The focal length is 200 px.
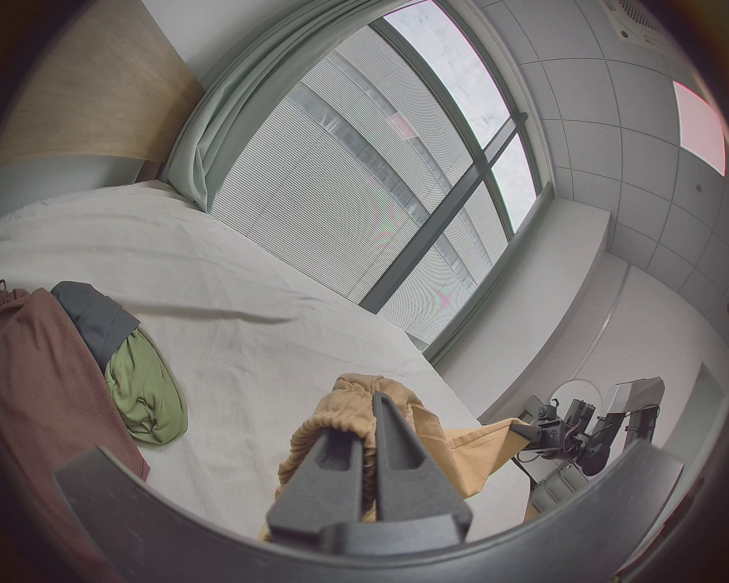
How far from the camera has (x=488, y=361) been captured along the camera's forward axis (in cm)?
168.7

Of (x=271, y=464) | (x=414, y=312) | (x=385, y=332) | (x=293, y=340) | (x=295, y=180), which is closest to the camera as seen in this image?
(x=271, y=464)

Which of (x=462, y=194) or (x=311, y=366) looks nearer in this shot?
(x=311, y=366)

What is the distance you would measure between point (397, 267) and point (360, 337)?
792 mm

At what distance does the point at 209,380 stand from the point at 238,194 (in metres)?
0.982

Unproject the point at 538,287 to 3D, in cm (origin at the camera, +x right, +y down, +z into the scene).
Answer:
(183.2, -4.4, 161.9)

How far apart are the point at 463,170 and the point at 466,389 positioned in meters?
2.055

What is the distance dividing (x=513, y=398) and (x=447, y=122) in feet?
9.720

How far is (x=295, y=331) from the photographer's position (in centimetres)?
55.7

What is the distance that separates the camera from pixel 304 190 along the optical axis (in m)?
1.011

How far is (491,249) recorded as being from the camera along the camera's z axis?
186.0cm

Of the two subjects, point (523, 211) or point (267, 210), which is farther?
point (523, 211)

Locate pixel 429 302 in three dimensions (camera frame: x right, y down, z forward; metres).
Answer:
(0.625, 0.098, 1.774)

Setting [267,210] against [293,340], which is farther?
[267,210]

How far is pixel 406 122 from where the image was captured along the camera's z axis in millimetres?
1037

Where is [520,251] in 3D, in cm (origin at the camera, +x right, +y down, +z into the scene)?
(180.2, -46.5, 185.4)

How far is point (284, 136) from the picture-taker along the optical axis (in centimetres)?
82.0

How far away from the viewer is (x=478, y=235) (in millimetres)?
1683

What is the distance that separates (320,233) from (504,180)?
73.72 inches

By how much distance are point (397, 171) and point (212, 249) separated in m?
1.183

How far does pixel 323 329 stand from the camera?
69.8cm

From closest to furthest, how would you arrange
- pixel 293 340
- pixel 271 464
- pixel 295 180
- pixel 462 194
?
pixel 271 464
pixel 293 340
pixel 295 180
pixel 462 194

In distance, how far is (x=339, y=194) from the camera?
3.636ft
